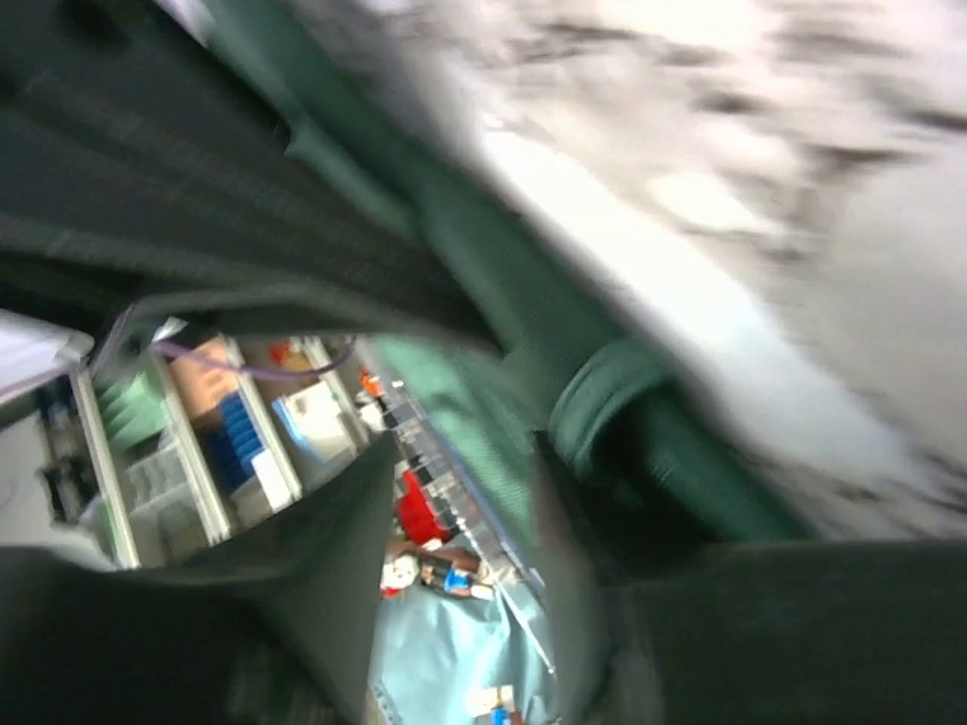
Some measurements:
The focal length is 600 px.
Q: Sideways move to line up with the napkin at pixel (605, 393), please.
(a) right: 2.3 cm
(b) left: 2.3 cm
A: a
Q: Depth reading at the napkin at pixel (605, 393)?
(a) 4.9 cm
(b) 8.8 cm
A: b
